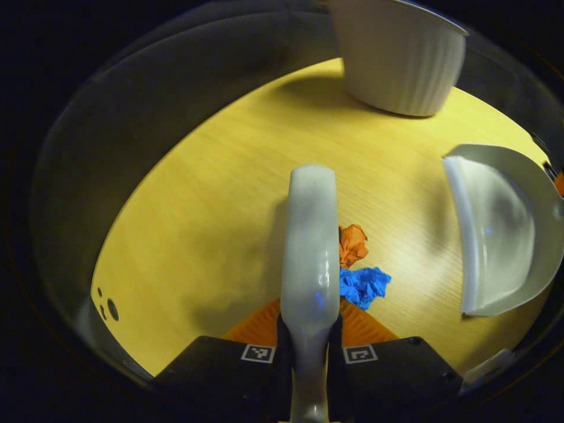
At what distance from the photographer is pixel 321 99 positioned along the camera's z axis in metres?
0.260

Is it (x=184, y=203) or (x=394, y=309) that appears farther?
(x=184, y=203)

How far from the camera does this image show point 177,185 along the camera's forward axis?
24.2 cm

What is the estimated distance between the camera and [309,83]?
294mm

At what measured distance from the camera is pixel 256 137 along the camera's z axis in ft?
0.801

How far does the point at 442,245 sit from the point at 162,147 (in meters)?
0.410

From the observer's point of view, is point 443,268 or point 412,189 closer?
point 443,268

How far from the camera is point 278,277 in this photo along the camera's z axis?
0.164m

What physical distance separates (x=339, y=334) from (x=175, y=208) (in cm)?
24.1

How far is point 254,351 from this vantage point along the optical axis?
6.5 centimetres

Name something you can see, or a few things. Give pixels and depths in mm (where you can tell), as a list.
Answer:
- yellow wooden worktop (213, 205): 210 mm
- crumpled orange scrap (352, 245)
- grey plastic broom (310, 235): 119 mm

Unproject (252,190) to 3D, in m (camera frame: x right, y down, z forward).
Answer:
(-0.033, -0.026, 0.206)

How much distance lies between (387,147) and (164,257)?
0.322m

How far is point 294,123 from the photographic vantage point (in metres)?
0.242

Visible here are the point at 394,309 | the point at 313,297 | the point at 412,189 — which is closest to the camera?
the point at 313,297

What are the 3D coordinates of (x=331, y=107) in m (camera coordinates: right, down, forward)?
(0.070, -0.185, 0.245)

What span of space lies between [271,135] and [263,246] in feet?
0.552

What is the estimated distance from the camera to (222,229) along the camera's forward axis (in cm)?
19.5
